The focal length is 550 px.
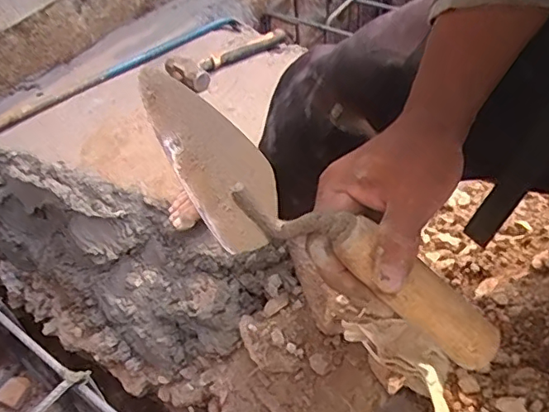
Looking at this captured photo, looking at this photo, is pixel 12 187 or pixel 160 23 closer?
pixel 12 187

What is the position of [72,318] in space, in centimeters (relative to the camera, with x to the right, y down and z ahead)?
(-37.7, 21.1, 100.4)

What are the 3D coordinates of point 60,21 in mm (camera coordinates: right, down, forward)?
(-438, -377, 1099)

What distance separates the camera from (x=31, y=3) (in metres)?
1.019

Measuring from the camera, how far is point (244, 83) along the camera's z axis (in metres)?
1.124

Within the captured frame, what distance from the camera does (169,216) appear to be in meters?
0.855

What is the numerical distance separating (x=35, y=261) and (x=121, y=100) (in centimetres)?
35.8

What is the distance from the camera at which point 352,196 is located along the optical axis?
12.94 inches

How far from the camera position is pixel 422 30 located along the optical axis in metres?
0.452

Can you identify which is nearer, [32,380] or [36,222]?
[36,222]

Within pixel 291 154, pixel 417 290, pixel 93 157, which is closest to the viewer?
pixel 417 290

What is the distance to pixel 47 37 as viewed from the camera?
42.91 inches

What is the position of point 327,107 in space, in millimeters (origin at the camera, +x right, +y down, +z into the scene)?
(50, -92, 517)

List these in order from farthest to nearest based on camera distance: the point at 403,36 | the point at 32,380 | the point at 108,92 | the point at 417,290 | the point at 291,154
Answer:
1. the point at 32,380
2. the point at 108,92
3. the point at 291,154
4. the point at 403,36
5. the point at 417,290

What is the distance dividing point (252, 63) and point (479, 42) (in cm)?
86.8

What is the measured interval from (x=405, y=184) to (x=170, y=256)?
2.131 feet

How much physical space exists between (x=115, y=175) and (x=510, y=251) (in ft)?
2.049

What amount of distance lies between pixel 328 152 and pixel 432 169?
0.252 metres

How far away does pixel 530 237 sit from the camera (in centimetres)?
64.2

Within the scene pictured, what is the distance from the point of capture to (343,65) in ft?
1.604

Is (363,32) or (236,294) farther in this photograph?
(236,294)

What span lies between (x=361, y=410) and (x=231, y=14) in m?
1.001

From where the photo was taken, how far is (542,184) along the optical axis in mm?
456
